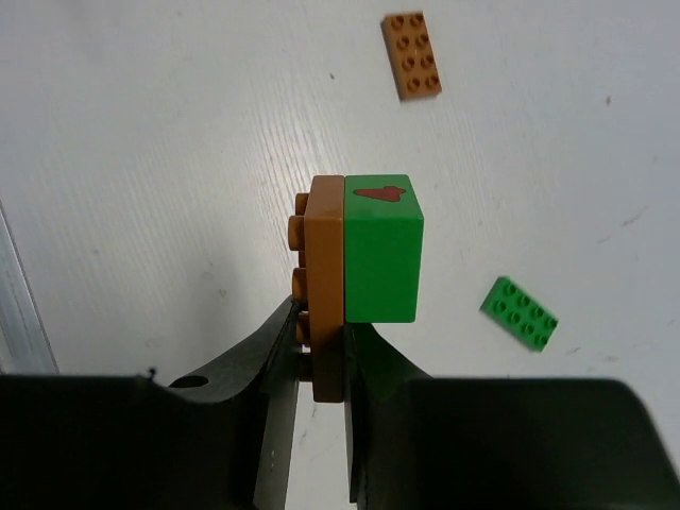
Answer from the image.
In the depth comparison of the surface at (497, 168) and the surface at (140, 40), the closer one is the surface at (140, 40).
Comparing the green brick at (383, 249) and the surface at (647, 392), the more distant object is the surface at (647, 392).
The image puts the surface at (189, 326) at a depth of 27.2 cm.
Looking at the orange-brown plate at (327, 286) and the surface at (363, 400), the camera sits closer to the surface at (363, 400).
